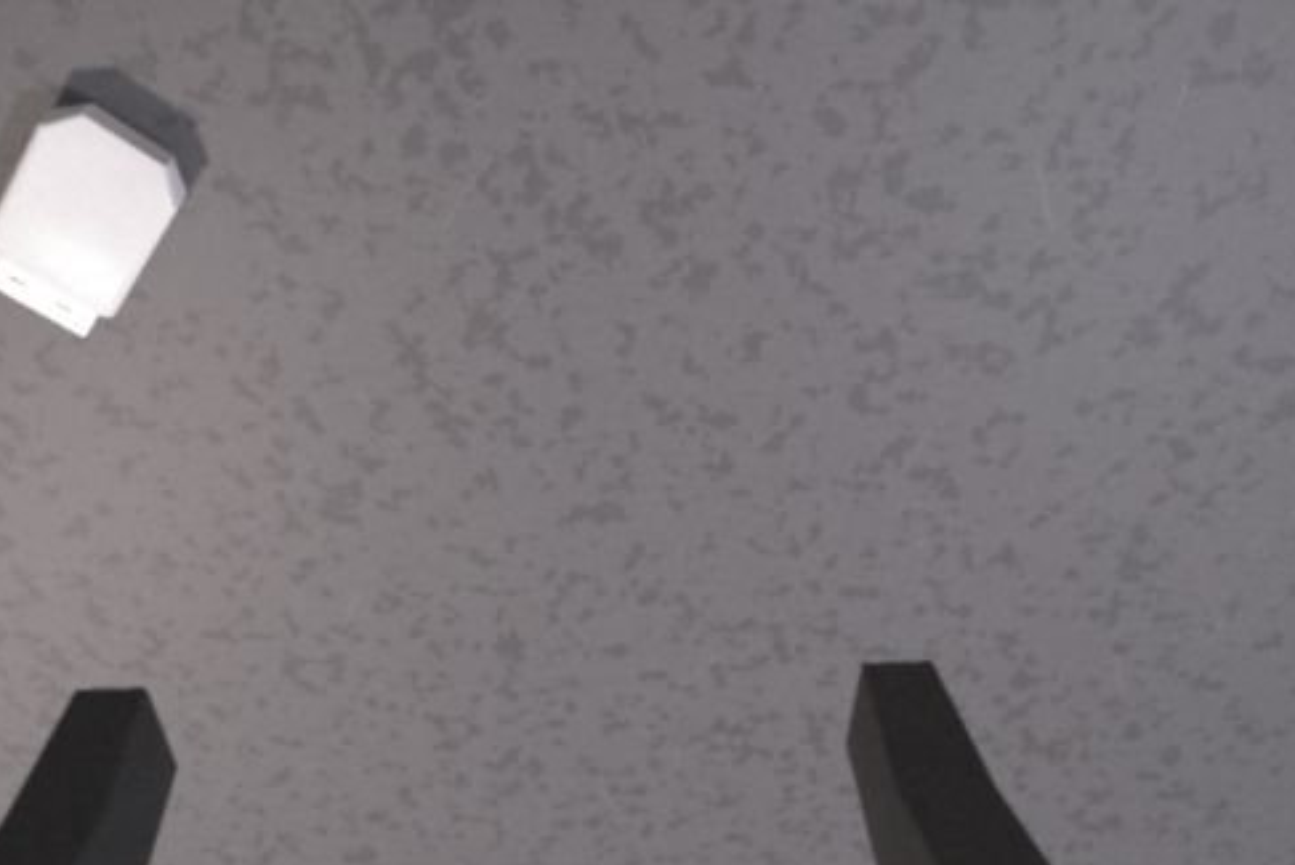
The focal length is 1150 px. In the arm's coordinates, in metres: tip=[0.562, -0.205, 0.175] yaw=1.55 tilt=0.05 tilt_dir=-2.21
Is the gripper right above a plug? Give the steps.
Plug: pixel (81, 216)
Spot straight below the gripper: (551, 171)
Offset right in the image: about -0.093 m
Offset up in the image: about -0.005 m
Image right, in the arm's axes = (cos(yaw), sin(yaw)) = (cos(1.55), sin(1.55)) = (0.021, 1.000)
Image up, in the arm's axes = (-sin(yaw), cos(yaw)) = (-1.000, 0.021)
Move = offset right * image right + offset up * image up = -0.093 * (0.021, 1.000) + (-0.005) * (-1.000, 0.021) = (0.003, -0.093) m
Goal = tip + move = (0.562, -0.205) + (0.003, -0.093) = (0.565, -0.298) m
Length of the move = sqrt(0.003^2 + (-0.093)^2) = 0.093 m
Lined up (within 0.02 m)? 0.093 >= 0.02, so no
